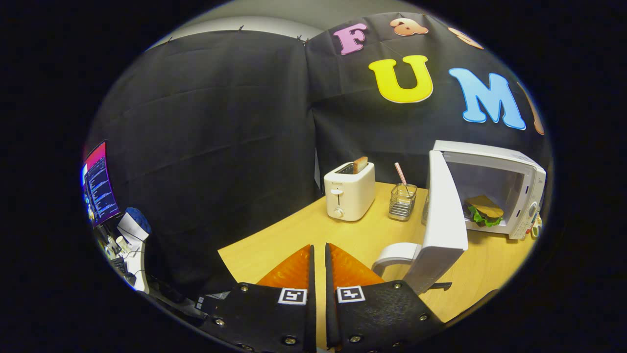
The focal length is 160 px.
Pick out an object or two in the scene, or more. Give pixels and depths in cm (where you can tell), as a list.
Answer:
- lit screen (99,184)
- wire holder (402,201)
- sandwich (483,210)
- wooden table (352,235): 42.0 cm
- white toaster (349,193): 44.9 cm
- white microwave (509,169)

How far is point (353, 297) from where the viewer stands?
0.059m

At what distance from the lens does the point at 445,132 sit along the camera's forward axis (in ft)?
1.578

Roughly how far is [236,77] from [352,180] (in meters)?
0.811

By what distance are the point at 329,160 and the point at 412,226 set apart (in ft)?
2.337

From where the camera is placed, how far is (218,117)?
1.946 feet

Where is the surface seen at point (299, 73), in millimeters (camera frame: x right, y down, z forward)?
(-121, -802, 795)

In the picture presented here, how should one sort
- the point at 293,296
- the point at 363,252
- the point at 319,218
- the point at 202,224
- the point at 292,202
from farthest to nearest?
the point at 292,202 > the point at 202,224 > the point at 319,218 > the point at 363,252 > the point at 293,296

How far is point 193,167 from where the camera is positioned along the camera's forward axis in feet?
1.871

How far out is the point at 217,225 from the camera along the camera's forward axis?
0.687 m

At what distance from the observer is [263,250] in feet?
1.283

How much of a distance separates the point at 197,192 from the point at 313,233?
58.5 cm

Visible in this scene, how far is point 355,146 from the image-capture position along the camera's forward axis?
32.90 inches

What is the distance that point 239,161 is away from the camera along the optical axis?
2.370 feet

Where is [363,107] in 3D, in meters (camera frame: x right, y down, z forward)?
(0.232, -0.446, 0.716)

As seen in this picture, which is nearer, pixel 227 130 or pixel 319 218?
pixel 319 218

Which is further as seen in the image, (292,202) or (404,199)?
(292,202)

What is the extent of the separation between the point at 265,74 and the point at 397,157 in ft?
2.877
